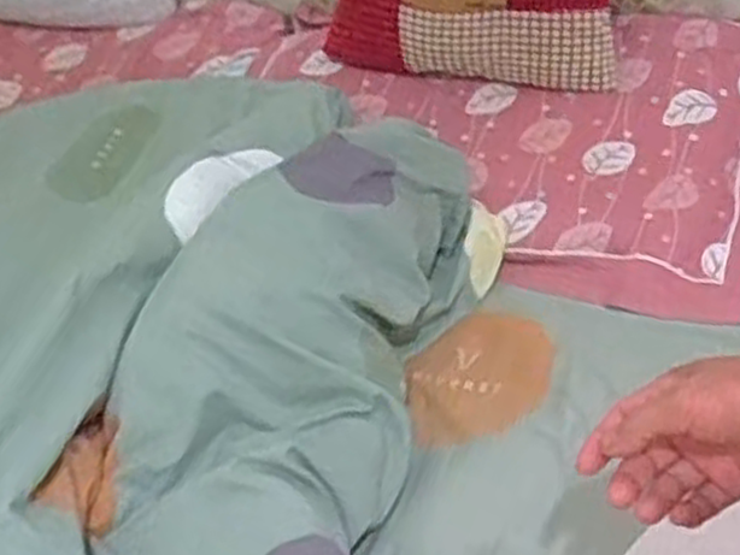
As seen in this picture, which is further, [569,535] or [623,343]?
[623,343]

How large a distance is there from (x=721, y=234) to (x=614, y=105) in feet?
0.740

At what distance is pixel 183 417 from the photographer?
0.866 meters

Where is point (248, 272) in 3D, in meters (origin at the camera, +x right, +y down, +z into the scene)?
(-0.112, -0.007, 0.907)

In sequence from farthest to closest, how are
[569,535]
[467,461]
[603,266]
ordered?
[603,266] > [467,461] > [569,535]

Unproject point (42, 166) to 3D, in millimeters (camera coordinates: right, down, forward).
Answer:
(-409, -146, 1229)

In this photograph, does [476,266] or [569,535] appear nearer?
[569,535]

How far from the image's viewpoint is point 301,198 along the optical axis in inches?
37.05

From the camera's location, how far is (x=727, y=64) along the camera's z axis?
3.628 feet

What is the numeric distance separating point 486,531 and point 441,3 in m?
0.652

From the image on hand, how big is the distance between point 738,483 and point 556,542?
352 mm

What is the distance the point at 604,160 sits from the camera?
42.57 inches

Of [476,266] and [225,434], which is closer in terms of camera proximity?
[225,434]

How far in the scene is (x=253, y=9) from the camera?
4.751 feet

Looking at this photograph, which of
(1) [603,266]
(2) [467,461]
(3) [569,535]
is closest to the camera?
(3) [569,535]

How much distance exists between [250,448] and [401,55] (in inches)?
23.64

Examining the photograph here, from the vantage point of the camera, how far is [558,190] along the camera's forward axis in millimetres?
1083

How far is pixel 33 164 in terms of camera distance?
1.230m

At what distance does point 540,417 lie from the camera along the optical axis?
0.915m

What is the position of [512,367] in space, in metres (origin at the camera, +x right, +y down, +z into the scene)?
(0.156, 0.097, 0.984)

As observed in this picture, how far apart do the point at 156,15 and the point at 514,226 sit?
2.521 feet

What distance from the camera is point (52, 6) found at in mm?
1496

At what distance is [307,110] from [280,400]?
414mm
